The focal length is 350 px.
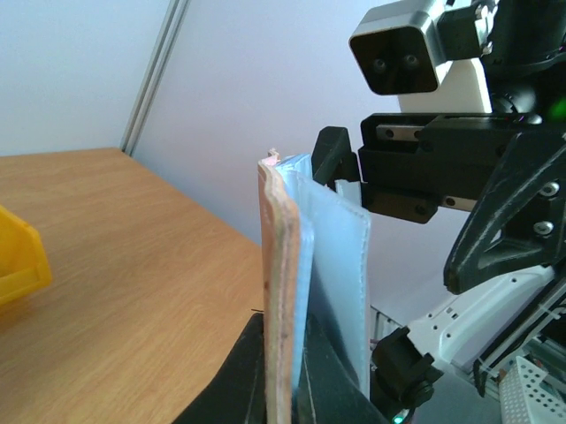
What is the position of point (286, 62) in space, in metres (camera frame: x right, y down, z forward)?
(0.013, -0.322, 0.754)

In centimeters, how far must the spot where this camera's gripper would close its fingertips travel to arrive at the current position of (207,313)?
49.2

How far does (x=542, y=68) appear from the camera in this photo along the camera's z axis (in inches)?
8.33

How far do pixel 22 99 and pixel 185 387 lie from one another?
1.870 ft

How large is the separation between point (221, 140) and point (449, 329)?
623 millimetres

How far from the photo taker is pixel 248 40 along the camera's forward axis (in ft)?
2.517

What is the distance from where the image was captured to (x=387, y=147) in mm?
235

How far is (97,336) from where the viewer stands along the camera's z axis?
1.404 feet

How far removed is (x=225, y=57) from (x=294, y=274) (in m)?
0.816

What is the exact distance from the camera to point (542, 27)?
200mm

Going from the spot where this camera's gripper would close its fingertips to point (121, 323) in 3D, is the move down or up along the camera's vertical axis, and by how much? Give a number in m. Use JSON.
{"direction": "down", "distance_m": 0.120}

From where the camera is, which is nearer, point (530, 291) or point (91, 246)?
point (530, 291)

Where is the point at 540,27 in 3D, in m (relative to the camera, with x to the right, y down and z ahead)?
(0.151, -0.106, 0.200)

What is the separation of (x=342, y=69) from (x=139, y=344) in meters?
0.628

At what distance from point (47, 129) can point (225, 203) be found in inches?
15.88

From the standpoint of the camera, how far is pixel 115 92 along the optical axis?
0.789 meters

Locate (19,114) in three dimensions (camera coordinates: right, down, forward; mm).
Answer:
(-473, -172, 621)

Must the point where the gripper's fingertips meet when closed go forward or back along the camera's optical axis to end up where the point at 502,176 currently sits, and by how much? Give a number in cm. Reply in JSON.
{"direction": "forward", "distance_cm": 5.4}

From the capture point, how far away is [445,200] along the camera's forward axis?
0.219 meters

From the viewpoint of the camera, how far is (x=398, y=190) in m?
0.235

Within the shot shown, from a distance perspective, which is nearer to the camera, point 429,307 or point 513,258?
point 513,258

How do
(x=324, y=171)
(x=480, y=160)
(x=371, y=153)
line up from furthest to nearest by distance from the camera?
1. (x=371, y=153)
2. (x=324, y=171)
3. (x=480, y=160)

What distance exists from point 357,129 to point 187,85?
1.389 feet

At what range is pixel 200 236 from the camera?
2.403 ft

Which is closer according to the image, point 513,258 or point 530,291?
point 513,258

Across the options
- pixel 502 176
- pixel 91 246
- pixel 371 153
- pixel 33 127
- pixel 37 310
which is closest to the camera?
pixel 502 176

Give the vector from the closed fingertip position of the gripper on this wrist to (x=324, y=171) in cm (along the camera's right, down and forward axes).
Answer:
(2.7, -5.7, 12.1)
